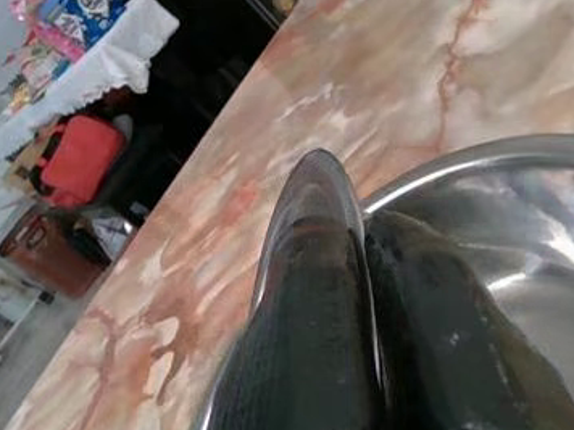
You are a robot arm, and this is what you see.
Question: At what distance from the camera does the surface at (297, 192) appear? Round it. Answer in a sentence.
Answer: From the lens, the surface at (297, 192) is about 14 cm away.

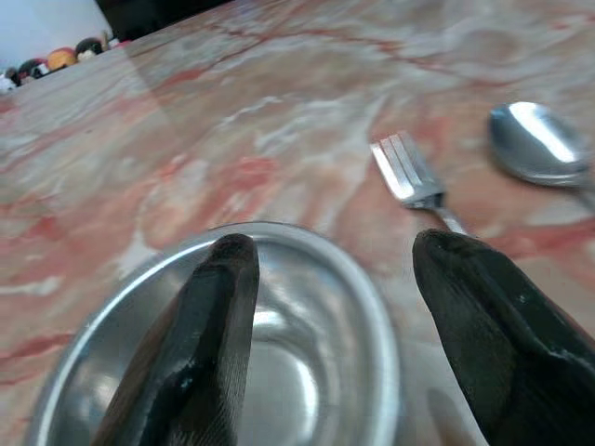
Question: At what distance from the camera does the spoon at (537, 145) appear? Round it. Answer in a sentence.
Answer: From the lens, the spoon at (537, 145) is about 18 cm away.

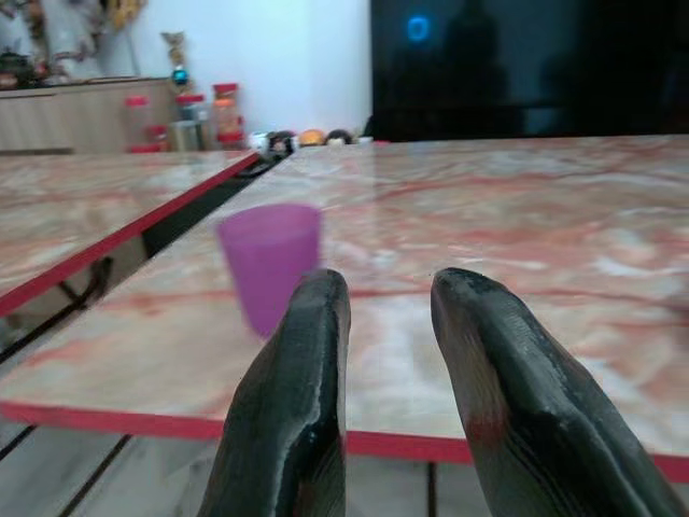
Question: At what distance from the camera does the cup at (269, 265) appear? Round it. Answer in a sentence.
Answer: From the lens, the cup at (269, 265) is about 28 cm away.

